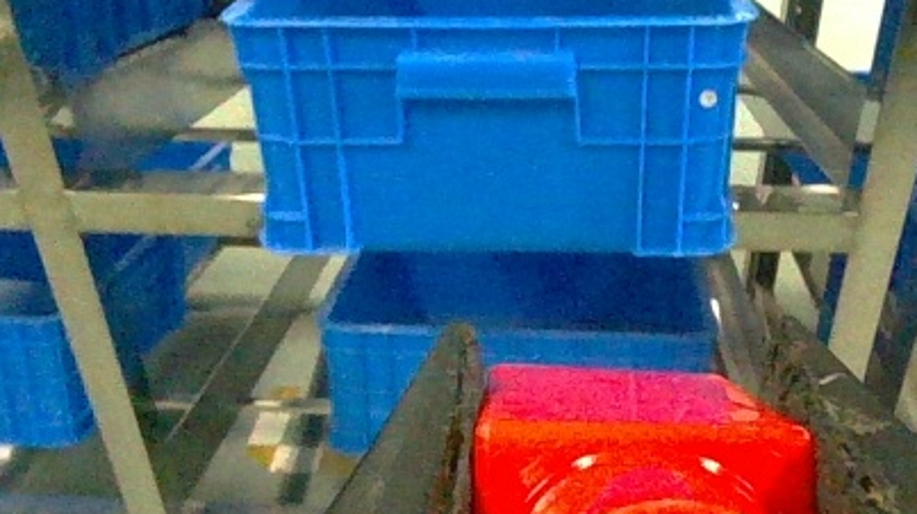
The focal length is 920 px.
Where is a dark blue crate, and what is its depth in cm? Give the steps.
Location: (465, 85)
Opposite edges: (249, 80), (733, 80)
Size in the image = 733 - 249 = 484 px
Actual size: about 30.0 cm
Distance = focal length * actual size / size in the image = 920 * 30.0 / 484 = 57.0 cm
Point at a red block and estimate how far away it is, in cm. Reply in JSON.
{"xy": [642, 499], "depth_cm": 7.1}
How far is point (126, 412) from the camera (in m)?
0.85
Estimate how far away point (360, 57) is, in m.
0.55
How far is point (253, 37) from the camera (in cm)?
54.8
